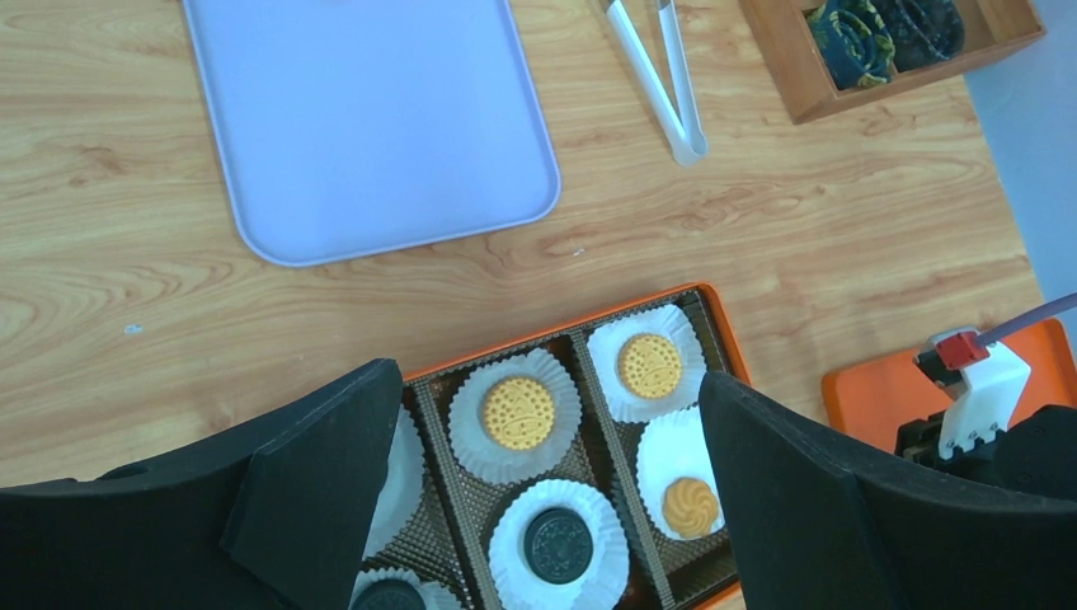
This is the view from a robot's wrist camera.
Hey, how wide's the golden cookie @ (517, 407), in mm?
It measures about 48 mm.
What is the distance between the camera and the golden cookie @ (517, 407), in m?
The depth is 0.366 m.
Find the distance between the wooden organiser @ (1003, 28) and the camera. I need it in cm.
It's 58.2 cm away.
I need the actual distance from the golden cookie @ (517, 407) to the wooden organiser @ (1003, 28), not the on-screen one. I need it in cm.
About 66.4 cm, straight-line.
